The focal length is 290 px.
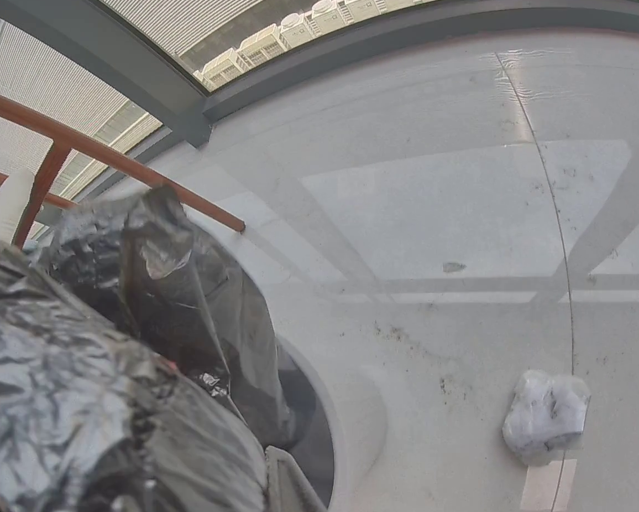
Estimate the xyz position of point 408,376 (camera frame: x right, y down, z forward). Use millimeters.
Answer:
(129, 162, 374)

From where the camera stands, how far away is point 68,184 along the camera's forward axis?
119.8 cm

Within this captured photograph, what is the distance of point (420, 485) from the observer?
304 millimetres

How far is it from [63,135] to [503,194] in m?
0.640

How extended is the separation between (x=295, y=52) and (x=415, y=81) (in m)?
0.343

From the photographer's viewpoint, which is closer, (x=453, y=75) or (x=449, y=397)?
(x=449, y=397)

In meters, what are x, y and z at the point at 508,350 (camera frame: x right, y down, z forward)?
(0.253, 0.112, 0.334)

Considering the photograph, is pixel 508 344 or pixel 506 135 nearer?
pixel 508 344

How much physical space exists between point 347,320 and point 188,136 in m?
0.748

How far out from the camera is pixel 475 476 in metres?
0.284

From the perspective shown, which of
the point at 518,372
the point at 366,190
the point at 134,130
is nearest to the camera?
the point at 518,372

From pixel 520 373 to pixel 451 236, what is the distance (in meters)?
0.212

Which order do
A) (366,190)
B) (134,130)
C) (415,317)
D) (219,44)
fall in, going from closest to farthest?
(415,317) < (366,190) < (219,44) < (134,130)

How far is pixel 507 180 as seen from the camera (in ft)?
1.370

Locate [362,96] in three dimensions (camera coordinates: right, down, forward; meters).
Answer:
(0.103, -0.354, 0.613)

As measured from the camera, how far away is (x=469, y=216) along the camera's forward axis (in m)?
0.424

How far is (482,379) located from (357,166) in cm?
41.2

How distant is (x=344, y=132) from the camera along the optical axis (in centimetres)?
59.5

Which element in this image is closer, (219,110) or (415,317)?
(415,317)

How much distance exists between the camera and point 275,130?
0.699 metres

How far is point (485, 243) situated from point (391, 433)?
29.8 cm

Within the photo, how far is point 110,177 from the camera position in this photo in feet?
3.660

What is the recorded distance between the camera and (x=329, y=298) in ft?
1.545
